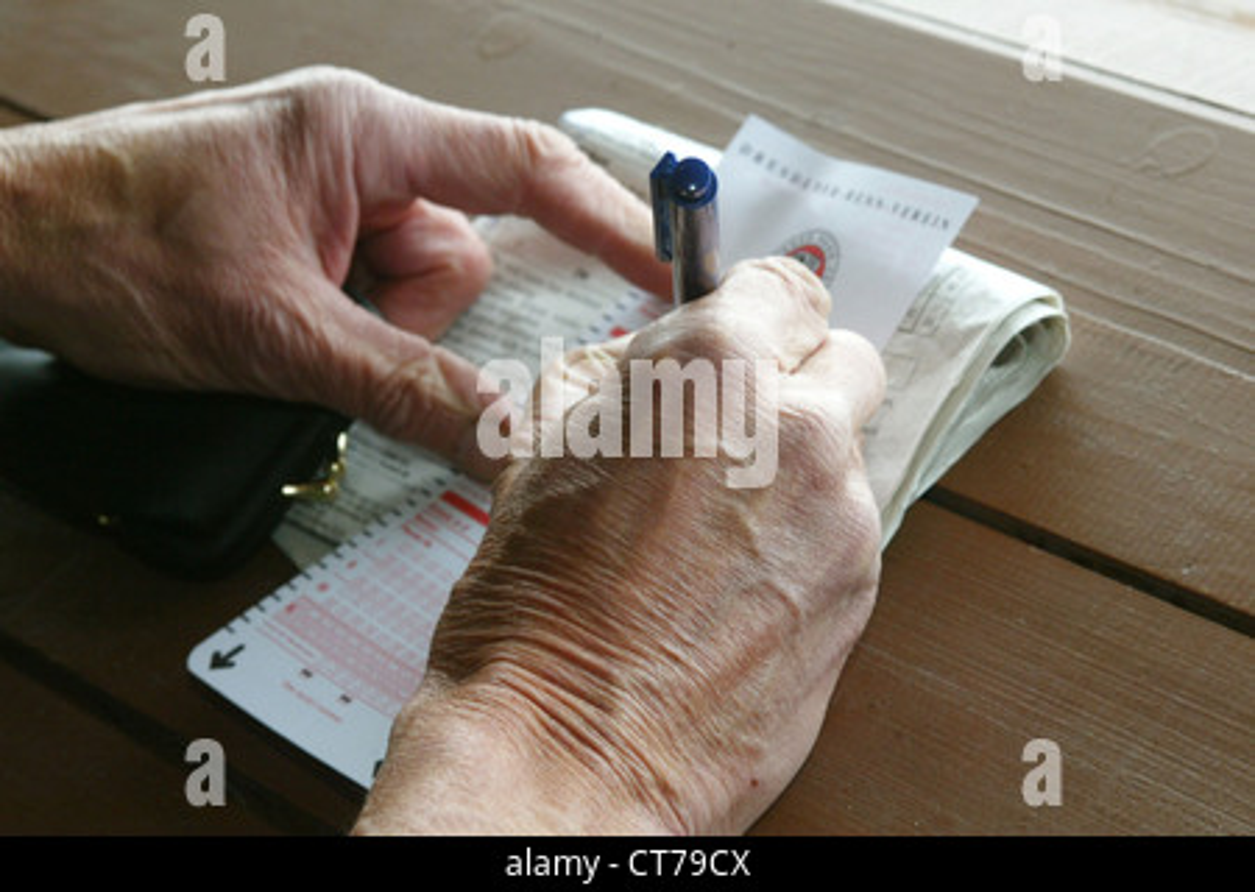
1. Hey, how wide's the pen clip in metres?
0.004 metres
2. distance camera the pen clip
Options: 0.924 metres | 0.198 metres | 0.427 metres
0.427 metres
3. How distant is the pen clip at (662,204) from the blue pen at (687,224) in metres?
0.008 metres
